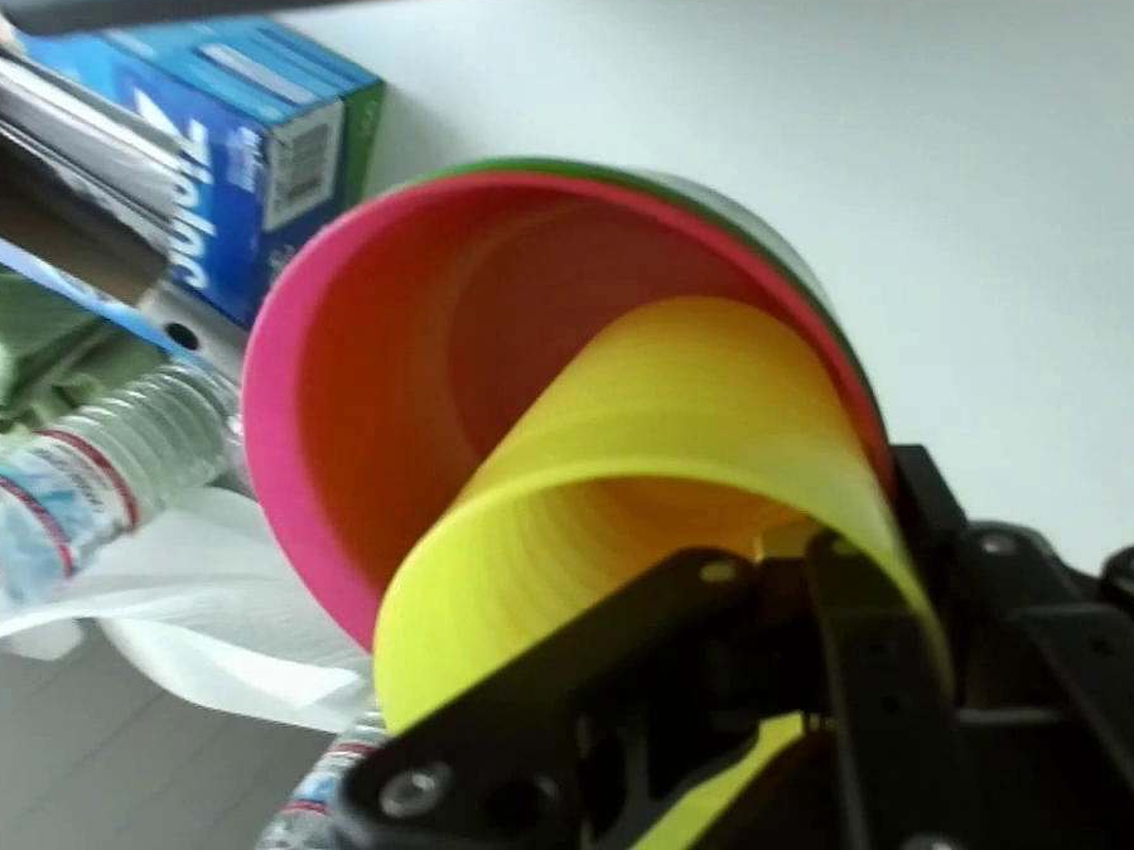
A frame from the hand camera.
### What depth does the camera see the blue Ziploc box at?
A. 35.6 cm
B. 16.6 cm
A. 35.6 cm

